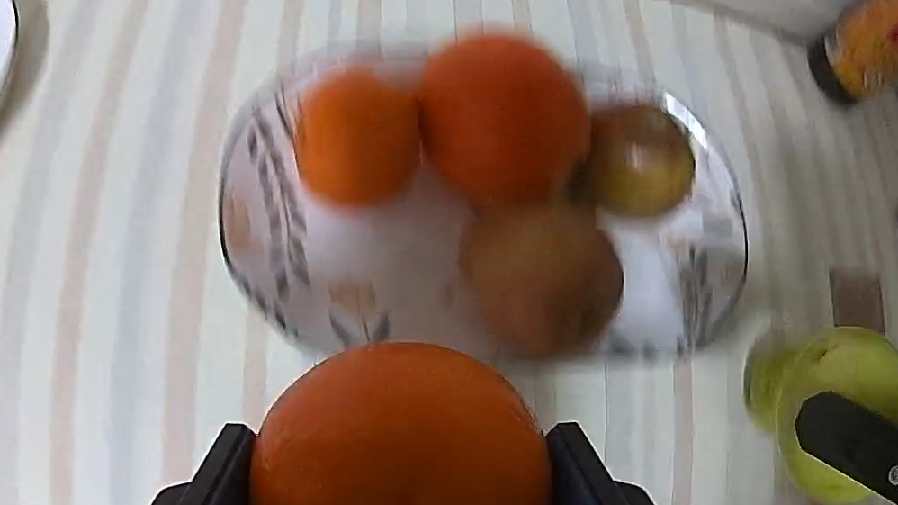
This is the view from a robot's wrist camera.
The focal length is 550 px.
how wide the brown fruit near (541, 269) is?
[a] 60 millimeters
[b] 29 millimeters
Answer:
[a]
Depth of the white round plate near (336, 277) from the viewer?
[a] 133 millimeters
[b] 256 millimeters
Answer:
[b]
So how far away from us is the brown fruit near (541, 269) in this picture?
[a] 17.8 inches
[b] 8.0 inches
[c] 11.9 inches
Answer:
[b]
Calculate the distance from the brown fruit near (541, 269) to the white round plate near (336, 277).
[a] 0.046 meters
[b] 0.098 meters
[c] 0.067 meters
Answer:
[b]
